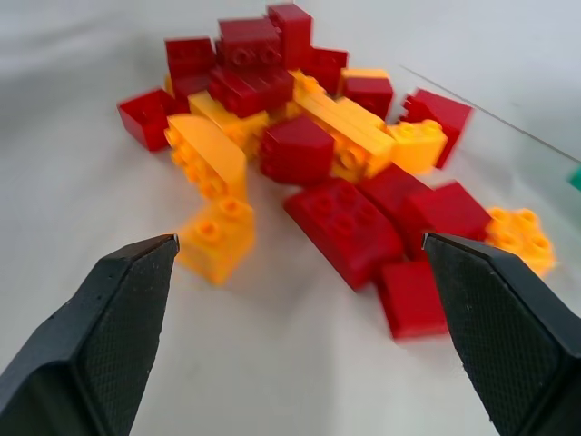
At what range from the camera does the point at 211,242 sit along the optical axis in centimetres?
15.1

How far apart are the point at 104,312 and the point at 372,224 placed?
135mm

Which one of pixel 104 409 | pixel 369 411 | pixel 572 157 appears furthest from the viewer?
pixel 572 157

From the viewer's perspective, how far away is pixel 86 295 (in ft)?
0.21

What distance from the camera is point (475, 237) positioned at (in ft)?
0.53

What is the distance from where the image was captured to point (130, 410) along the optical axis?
0.227 ft

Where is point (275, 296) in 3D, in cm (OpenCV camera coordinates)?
(-0.5, 3.7, 16.6)

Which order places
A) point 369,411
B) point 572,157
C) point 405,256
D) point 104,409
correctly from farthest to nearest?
point 572,157 > point 405,256 > point 369,411 > point 104,409

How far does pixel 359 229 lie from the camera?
0.17 meters

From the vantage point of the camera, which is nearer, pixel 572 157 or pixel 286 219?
pixel 286 219

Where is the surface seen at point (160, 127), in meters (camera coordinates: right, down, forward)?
(-0.074, -0.053, 0.212)

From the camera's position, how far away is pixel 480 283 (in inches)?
2.94

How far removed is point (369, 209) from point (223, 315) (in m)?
0.09

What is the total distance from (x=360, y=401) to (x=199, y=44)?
0.23m

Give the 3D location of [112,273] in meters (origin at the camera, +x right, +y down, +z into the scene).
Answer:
(-0.034, 0.011, 0.070)

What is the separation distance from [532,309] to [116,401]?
7.6 cm

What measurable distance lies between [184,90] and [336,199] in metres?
0.11

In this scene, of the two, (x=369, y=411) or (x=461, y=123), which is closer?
(x=369, y=411)

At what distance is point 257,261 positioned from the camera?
0.18 m

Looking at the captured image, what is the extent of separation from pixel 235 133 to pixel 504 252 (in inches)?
6.02

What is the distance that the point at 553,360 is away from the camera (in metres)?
0.06

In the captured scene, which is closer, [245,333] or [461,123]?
[245,333]

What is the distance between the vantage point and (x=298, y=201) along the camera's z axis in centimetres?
18.6
